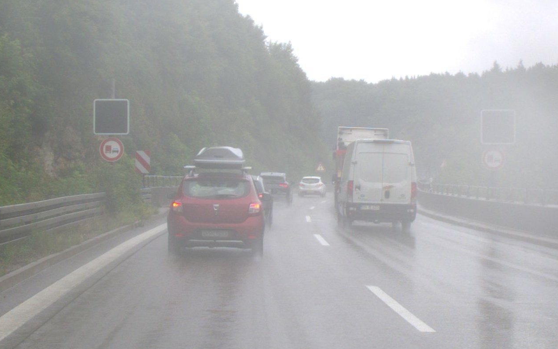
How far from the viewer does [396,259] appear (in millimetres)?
48375

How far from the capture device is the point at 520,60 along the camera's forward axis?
1885 inches

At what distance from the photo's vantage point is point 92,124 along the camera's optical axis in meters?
46.4

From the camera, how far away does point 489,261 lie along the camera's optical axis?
48133mm

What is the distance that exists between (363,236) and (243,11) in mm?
8103

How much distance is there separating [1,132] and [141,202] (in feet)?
33.7

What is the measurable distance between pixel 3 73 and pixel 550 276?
1892 centimetres

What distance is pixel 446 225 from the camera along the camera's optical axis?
4831 centimetres

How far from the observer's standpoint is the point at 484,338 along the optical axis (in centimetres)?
4789

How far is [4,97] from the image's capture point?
3700 cm

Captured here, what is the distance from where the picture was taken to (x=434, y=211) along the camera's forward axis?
4827cm

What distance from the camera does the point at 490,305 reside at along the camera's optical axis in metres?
48.0

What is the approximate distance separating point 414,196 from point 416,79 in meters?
7.68

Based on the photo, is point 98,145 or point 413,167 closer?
point 413,167

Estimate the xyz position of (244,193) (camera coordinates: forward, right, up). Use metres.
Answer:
(26.17, -0.60, -0.33)

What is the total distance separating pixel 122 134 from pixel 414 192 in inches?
397

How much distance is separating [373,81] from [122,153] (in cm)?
837

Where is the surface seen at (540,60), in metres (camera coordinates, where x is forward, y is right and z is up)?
(47.80, 8.21, 3.55)

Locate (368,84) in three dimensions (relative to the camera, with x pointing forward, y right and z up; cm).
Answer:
(4827, 286, 284)
